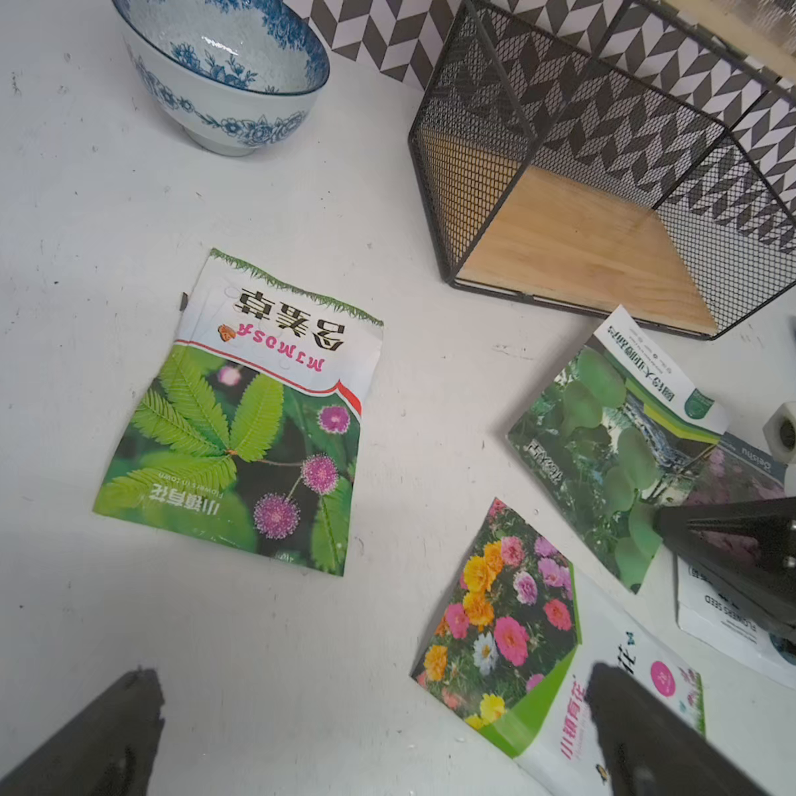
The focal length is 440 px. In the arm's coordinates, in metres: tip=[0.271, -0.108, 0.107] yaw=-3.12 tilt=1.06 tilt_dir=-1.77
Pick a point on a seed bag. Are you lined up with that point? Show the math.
Seed bag: pixel (234, 457)
Going straight down, the gripper lands at: (251, 684)
Error right in the image ≈ -0.017 m
Error up in the image ≈ 0.085 m
Image right, in the arm's axes = (cos(yaw), sin(yaw)) = (cos(-3.12), sin(-3.12)) = (-1.000, -0.022)
Image up, in the arm's axes = (-sin(yaw), cos(yaw)) = (0.022, -1.000)
Move = error right × image right + error up × image up = -0.017 × (-1.000, -0.022) + 0.085 × (0.022, -1.000) = (0.019, -0.085) m
New position = tip + move = (0.271, -0.108) + (0.019, -0.085) = (0.290, -0.193) m
Distance to move = √(0.019² + (-0.085)²) = 0.087 m
Lined up (within 0.02 m)? 0.087 ≥ 0.02, so no
